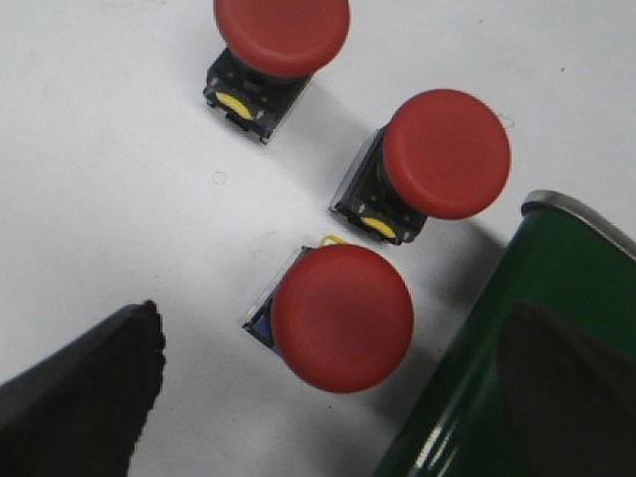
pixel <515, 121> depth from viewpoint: 9.8 in
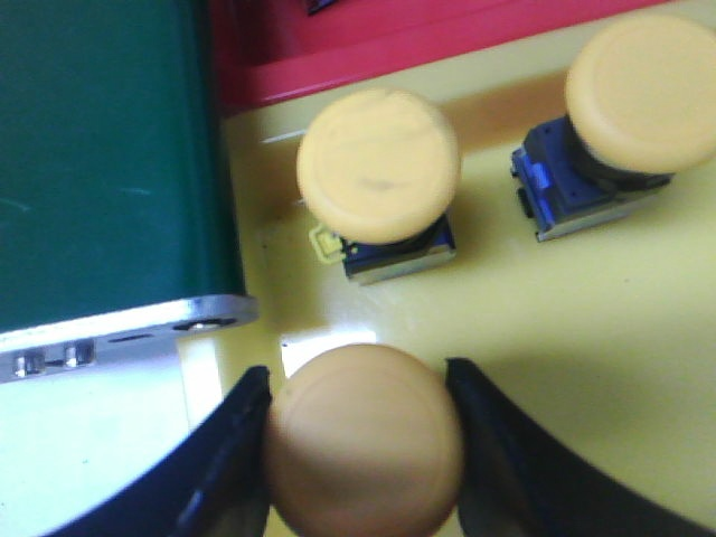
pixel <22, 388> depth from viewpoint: 8.0 in
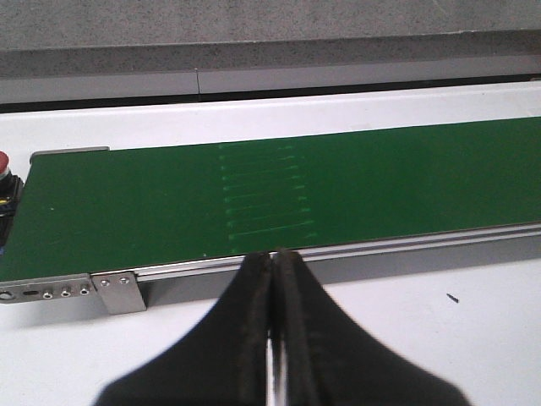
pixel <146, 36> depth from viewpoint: 21.1 in
